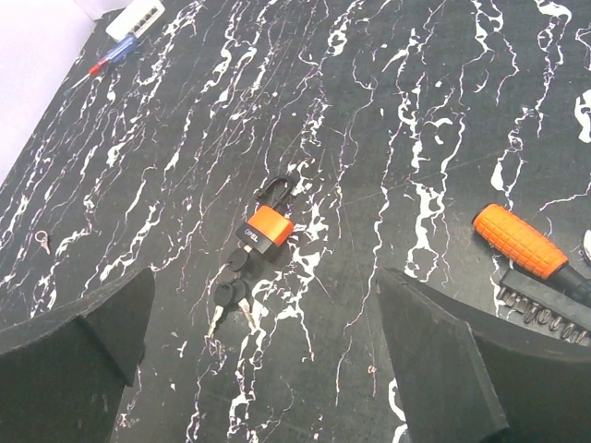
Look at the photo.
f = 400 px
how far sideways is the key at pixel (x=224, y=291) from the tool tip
40 millimeters to the left

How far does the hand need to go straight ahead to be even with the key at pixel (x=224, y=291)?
approximately 119 millimeters

